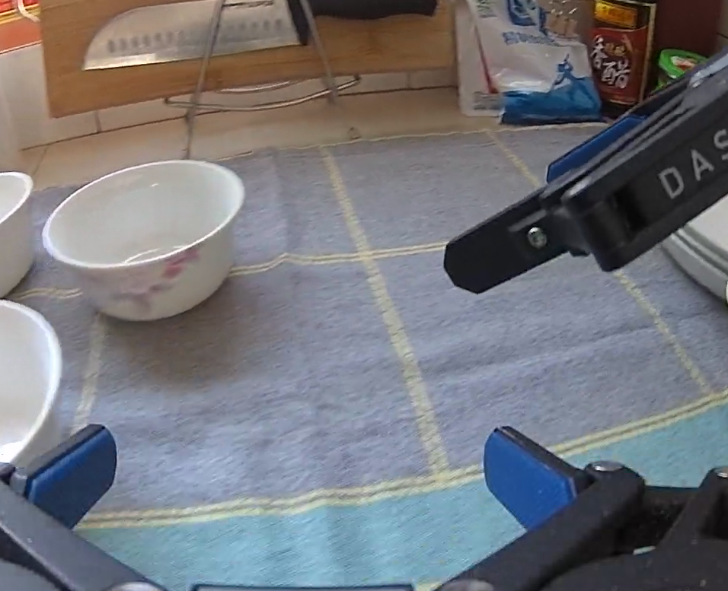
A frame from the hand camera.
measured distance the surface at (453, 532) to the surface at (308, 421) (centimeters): 8
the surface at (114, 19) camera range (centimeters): 40
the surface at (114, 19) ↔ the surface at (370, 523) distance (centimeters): 43
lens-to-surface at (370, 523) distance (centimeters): 21
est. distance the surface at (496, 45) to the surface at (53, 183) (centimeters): 43
